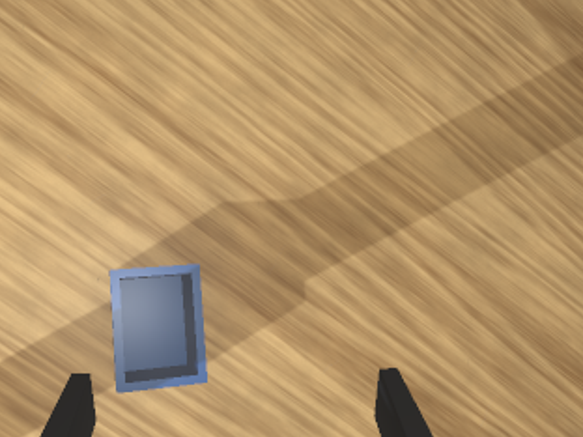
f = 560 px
pixel (51, 378) depth from viewpoint: 46 cm.
the bin located at (157, 327) distance from lens: 49 cm.
measured depth of pixel (393, 25): 61 cm.
direct distance pixel (580, 208)–the bin located at (157, 327): 48 cm.
camera range to pixel (582, 260): 64 cm.
